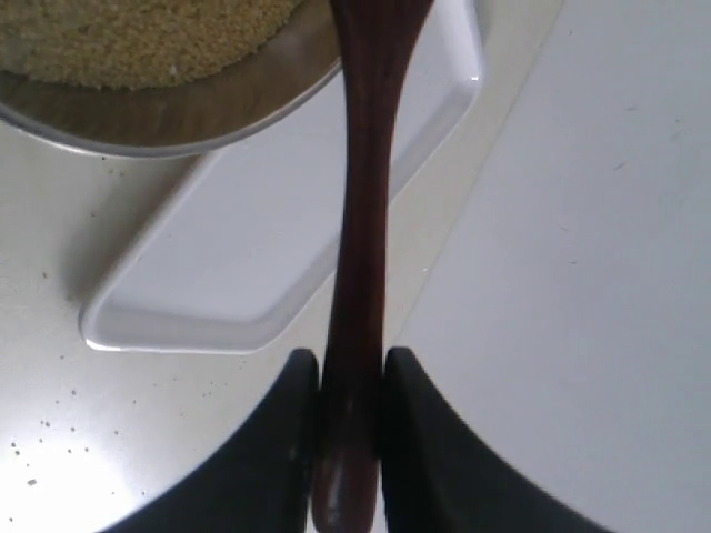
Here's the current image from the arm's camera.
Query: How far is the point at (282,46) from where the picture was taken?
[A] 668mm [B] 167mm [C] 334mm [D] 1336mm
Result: B
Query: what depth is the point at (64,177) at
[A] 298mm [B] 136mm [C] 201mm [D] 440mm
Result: C
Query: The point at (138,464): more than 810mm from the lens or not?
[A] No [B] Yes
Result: A
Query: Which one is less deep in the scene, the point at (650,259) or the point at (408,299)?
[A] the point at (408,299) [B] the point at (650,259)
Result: B
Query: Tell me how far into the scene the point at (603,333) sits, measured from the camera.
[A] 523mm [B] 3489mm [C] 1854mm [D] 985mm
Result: A
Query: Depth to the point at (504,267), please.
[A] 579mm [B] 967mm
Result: A
